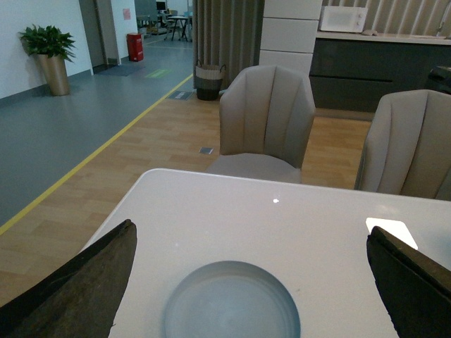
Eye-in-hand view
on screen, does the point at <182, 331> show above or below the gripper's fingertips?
In the image, the point at <182, 331> is below the gripper's fingertips.
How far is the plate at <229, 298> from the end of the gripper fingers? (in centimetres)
Around 39.8 centimetres, I'd say.
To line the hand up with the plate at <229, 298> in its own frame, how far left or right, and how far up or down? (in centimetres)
The gripper should go 0.1 centimetres to the left and 33.6 centimetres down.
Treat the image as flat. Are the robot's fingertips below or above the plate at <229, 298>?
In the image, the robot's fingertips are above the plate at <229, 298>.
